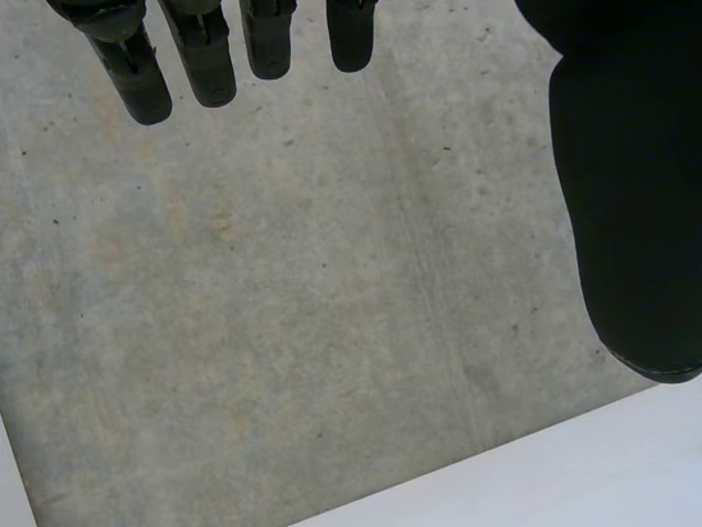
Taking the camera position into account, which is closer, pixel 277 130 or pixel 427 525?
pixel 427 525

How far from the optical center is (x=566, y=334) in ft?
2.370

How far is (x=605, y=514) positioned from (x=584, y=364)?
0.896ft

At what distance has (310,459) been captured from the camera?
67.8 centimetres

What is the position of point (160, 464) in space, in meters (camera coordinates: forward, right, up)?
(0.657, -0.245, -0.260)

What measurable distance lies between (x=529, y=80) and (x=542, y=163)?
0.403 ft

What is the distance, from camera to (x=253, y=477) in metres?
0.669

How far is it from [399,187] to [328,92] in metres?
0.161

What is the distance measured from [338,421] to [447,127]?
0.434 metres

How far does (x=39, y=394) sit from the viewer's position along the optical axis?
2.108ft

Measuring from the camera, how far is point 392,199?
0.696 m

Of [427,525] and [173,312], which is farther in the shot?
[173,312]

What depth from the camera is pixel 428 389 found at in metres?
0.698

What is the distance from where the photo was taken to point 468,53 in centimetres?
70.9

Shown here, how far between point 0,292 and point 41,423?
0.171m

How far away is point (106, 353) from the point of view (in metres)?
0.652

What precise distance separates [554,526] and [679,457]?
0.183 meters

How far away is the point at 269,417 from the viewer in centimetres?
67.3

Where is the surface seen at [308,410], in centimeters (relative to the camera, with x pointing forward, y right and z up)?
(67.9, -5.7, -19.8)

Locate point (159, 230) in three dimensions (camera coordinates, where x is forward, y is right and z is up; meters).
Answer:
(0.661, -0.248, 0.043)
